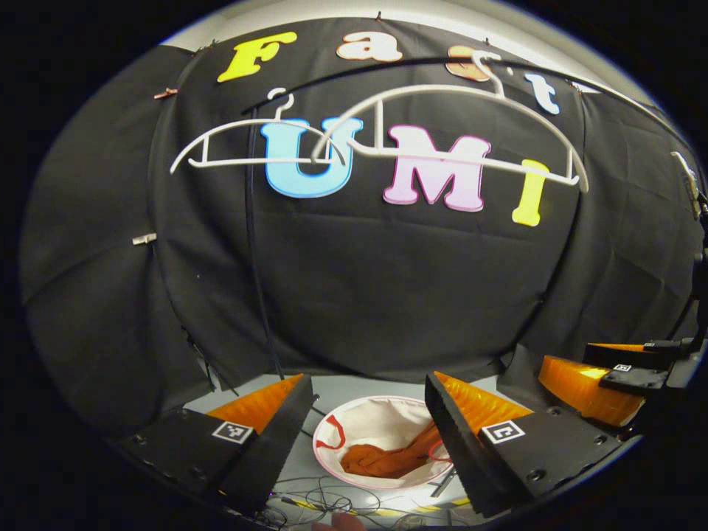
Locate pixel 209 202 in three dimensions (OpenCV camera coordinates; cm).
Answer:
(-53.3, -26.2, 71.7)

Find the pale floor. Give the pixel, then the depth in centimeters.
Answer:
(340, 388), 94.9 centimeters

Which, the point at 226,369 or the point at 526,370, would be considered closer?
the point at 526,370

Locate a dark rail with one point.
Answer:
(355, 71)

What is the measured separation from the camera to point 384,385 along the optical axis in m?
0.971

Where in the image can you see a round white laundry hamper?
(369, 410)

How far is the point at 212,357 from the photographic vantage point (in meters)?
0.936

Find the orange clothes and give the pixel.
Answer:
[387, 462]

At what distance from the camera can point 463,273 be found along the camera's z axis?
0.771 meters

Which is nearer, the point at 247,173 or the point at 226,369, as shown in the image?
the point at 247,173

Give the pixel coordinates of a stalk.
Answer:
(389,66)

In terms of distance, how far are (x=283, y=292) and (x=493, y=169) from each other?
88.7cm

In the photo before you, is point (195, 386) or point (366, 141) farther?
point (195, 386)

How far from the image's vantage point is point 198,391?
90.9 cm

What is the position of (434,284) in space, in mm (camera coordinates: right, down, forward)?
(280, 74, 789)

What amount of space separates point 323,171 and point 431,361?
985mm

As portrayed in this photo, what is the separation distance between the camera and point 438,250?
0.739m

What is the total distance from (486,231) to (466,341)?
559 millimetres

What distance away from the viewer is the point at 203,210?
2.393 feet

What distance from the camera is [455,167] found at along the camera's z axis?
0.639 meters

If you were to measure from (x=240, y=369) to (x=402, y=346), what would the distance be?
2.741 ft

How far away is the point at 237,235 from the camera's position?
0.780 m
